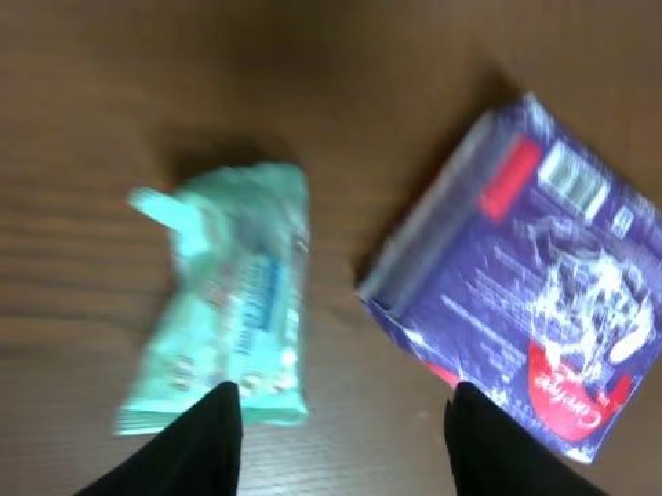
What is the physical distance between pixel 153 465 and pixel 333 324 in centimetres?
17.6

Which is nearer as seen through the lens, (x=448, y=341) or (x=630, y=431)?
(x=448, y=341)

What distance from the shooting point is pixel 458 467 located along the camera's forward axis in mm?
85

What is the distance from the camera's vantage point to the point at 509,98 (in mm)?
244

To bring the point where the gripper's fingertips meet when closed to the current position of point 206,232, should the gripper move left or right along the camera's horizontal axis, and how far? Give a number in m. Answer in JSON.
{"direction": "left", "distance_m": 0.050}

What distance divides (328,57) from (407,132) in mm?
56

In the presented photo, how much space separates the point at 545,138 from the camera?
0.19m

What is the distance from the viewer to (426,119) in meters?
0.24

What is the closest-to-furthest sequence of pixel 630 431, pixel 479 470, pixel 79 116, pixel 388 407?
1. pixel 479 470
2. pixel 79 116
3. pixel 388 407
4. pixel 630 431

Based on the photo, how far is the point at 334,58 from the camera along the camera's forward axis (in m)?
0.23

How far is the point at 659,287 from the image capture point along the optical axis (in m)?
0.20

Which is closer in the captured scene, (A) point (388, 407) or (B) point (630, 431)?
(A) point (388, 407)

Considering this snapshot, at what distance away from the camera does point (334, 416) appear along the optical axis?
23.8 cm

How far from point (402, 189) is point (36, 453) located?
222mm

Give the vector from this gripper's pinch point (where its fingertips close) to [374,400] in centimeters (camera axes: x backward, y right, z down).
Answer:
(-14.6, 2.2, 4.8)

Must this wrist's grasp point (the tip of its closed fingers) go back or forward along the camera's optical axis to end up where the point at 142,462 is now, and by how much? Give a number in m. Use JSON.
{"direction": "back", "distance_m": 0.033}

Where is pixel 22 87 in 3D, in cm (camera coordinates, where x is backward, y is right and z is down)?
(-20.5, -14.0, -7.3)

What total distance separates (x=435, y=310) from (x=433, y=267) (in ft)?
0.06

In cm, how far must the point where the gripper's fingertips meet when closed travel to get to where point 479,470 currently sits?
3.2

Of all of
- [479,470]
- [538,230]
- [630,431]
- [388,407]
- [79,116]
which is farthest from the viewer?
[630,431]

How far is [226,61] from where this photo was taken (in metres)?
0.22

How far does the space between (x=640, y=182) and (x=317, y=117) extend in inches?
7.75

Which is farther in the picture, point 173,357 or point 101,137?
point 101,137

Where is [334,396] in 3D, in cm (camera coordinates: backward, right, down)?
(-23.7, 0.2, 7.9)

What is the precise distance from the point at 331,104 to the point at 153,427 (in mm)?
172

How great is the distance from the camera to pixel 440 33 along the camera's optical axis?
23.5cm

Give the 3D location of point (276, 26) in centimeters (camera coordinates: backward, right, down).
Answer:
(-22.1, -2.7, -10.9)
